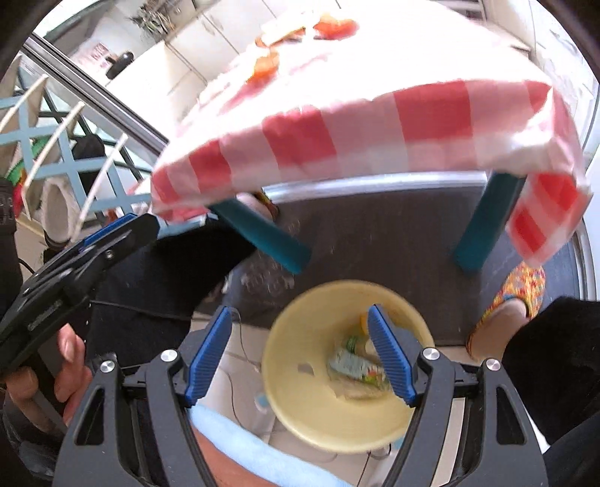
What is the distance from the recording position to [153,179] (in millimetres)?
276

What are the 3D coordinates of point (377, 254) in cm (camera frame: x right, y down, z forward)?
(18.2, 1.1, 52.2)

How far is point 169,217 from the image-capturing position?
369 millimetres

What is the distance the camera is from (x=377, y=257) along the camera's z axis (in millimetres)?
520

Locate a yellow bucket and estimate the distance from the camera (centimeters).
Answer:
[293,375], 31.5 centimeters

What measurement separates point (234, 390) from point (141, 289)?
1.445 ft

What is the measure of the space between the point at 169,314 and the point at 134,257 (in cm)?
10.4

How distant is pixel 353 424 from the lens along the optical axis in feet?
0.867

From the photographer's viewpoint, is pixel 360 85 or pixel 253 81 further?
pixel 253 81

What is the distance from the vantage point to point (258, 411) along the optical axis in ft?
1.563

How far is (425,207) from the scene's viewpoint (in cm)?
50.1

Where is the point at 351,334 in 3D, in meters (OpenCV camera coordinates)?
(0.103, 0.168, 0.432)

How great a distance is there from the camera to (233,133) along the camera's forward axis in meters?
0.191

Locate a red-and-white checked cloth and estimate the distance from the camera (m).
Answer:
(375, 127), 0.142 m

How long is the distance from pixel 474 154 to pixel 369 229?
44.3cm

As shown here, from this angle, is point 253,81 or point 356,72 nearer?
point 356,72

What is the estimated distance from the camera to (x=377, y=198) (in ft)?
1.882

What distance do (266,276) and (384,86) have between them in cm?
57.8

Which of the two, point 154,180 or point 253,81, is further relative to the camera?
point 154,180
